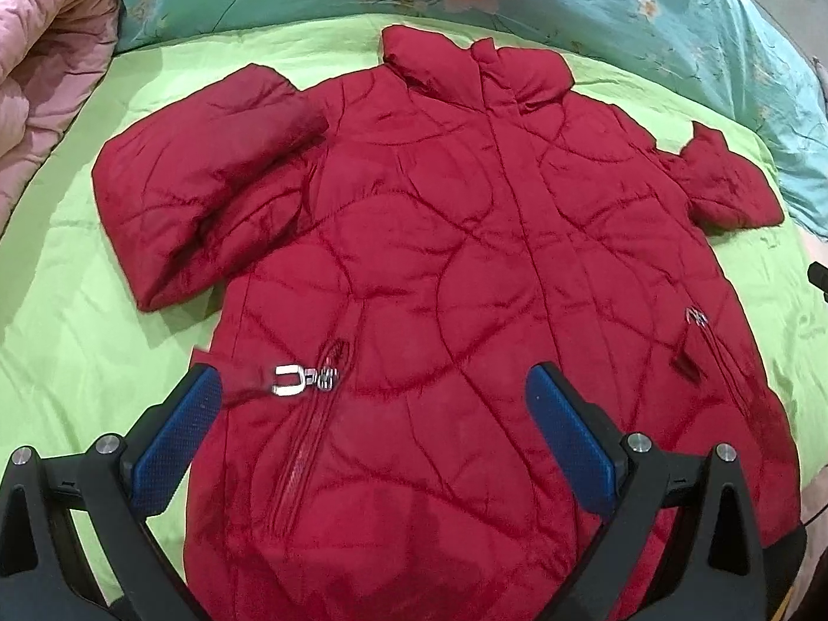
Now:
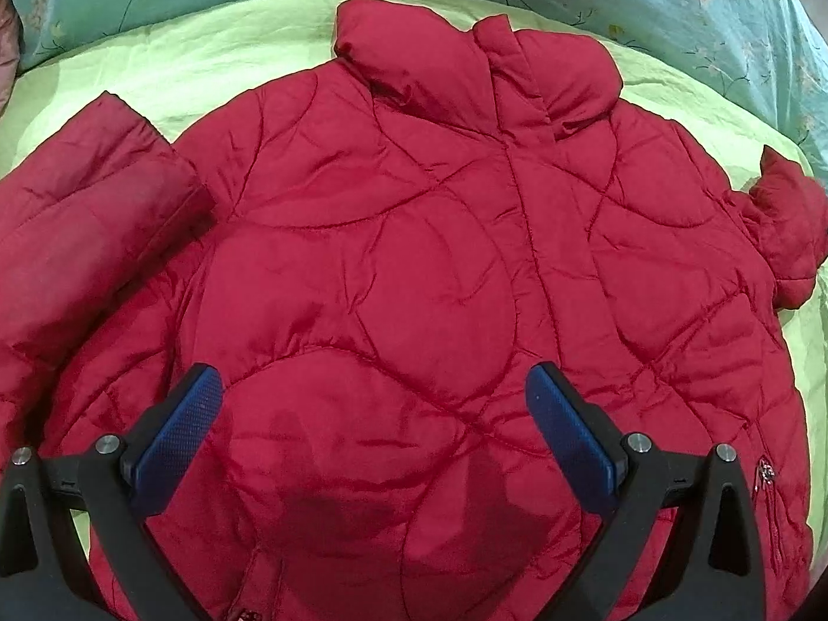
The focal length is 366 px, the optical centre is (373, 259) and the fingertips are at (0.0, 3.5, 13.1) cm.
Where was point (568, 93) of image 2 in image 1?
[529, 85]
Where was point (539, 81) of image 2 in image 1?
[510, 79]
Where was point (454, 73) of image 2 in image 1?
[458, 73]
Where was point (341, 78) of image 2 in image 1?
[388, 74]
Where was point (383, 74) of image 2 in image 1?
[413, 72]
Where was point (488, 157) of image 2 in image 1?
[477, 120]
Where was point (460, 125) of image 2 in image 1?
[460, 104]
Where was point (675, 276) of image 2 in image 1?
[598, 184]
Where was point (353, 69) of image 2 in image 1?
[395, 70]
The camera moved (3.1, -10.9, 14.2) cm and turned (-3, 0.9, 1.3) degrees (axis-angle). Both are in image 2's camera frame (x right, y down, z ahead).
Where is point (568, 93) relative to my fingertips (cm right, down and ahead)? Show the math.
In image 1: (529, 85)
Lens distortion: too large to triangulate
Depth by eye ≈ 23.5 cm
Right of the camera ≈ 15.2 cm
Down from the camera ≈ -13.0 cm
Offset = (right, down, depth) − fingertips = (15.2, -13.0, 23.5) − (0.0, 3.5, 13.1) = (15.2, -16.5, 10.4) cm
Between the fingers? no
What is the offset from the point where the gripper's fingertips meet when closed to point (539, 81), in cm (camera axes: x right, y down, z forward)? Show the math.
In image 1: (510, 79)
Lens distortion: too large to triangulate
Depth by eye ≈ 23.7 cm
Right of the camera ≈ 12.8 cm
Down from the camera ≈ -13.7 cm
Offset = (right, down, depth) − fingertips = (12.8, -13.7, 23.7) − (0.0, 3.5, 13.1) = (12.8, -17.2, 10.6) cm
Between the fingers? no
